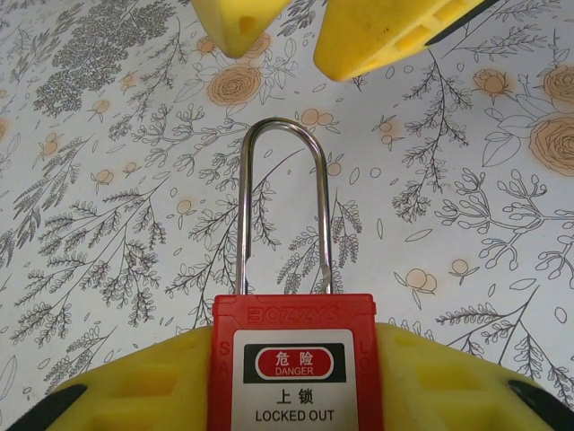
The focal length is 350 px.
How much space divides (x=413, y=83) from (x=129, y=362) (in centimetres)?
21.0

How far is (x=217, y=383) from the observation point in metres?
0.079

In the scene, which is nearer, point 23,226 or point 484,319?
point 484,319

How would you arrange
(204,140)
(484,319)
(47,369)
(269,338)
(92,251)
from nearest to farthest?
(269,338), (484,319), (47,369), (92,251), (204,140)

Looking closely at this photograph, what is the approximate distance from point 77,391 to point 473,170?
0.185 metres

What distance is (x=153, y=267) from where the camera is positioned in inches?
7.51

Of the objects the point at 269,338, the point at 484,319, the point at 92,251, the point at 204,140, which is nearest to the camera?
the point at 269,338

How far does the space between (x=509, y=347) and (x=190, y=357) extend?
0.432ft

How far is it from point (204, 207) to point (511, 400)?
0.562ft

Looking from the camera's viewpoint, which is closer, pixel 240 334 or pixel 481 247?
pixel 240 334

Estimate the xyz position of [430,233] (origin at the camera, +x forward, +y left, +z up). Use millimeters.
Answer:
(168, -68, -9)

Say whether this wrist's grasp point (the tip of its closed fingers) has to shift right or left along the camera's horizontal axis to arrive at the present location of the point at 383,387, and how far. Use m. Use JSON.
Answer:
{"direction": "right", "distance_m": 0.019}

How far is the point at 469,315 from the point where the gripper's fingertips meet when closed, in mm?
94

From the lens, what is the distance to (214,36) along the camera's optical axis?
0.280ft

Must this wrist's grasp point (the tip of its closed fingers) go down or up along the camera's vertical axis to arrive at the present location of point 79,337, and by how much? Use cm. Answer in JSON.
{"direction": "down", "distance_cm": 2.9}

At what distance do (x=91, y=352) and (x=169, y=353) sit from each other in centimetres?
13.0

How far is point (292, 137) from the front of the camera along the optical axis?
212 mm

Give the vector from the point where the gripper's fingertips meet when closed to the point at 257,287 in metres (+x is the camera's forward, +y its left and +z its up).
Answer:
(0.080, 0.018, -0.001)

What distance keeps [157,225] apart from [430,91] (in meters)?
0.180

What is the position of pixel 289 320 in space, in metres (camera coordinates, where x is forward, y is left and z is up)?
(0.081, 0.000, -0.024)

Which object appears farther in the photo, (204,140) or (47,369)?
(204,140)

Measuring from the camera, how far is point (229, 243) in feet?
0.616

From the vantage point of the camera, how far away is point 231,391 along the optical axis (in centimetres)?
7.7

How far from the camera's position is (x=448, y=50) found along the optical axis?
0.219 metres

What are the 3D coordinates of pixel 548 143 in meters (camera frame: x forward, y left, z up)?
(0.177, -0.133, 0.037)

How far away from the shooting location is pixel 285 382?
0.077m

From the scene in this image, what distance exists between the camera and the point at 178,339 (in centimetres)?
8.2
